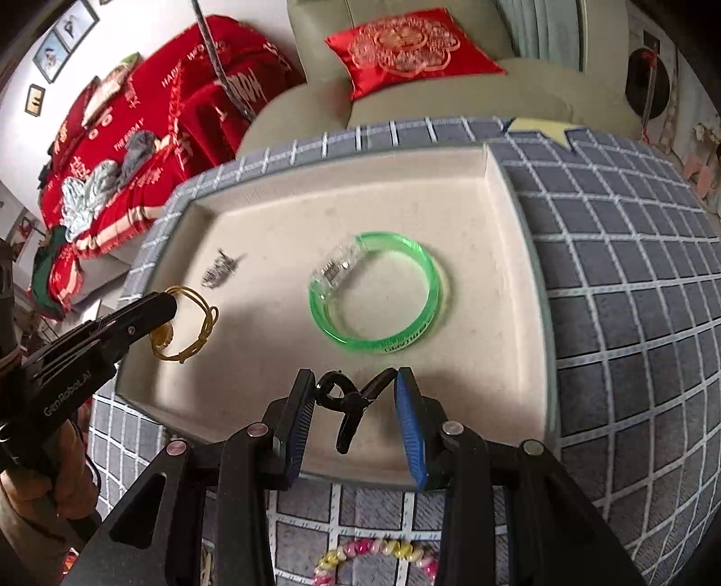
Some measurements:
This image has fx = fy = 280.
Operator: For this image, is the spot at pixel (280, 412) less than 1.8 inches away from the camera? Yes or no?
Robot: no
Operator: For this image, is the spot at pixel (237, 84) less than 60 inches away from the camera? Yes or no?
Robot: yes
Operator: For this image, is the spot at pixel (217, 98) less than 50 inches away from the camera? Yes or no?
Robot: yes
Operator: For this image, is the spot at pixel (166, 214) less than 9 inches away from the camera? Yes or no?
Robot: no
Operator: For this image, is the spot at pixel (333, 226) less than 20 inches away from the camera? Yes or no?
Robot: yes
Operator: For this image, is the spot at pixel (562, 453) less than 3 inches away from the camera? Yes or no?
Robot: no
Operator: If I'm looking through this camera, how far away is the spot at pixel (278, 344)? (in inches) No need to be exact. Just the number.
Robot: 7
